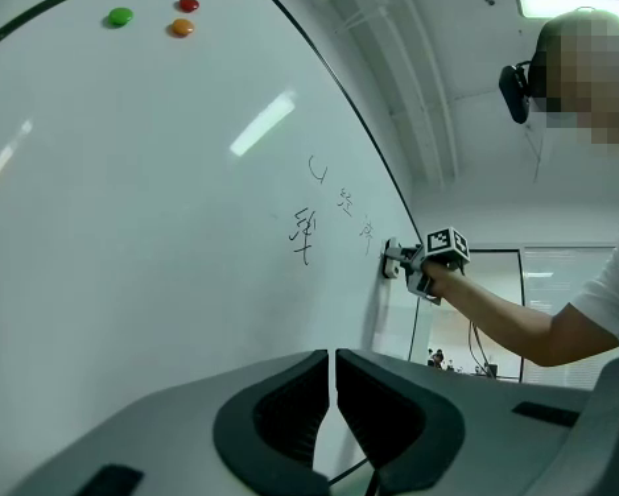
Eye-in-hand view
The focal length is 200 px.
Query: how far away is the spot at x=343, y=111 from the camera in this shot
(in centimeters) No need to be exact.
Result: 41
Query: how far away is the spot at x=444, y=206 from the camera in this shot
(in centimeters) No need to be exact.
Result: 218
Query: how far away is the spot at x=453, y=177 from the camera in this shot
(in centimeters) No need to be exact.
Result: 224
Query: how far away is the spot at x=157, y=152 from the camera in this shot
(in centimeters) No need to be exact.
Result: 16
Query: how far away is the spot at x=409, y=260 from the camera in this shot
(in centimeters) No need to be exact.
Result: 43
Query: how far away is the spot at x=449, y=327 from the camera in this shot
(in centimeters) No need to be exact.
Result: 230
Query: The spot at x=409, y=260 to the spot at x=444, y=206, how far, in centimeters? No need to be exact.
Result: 236
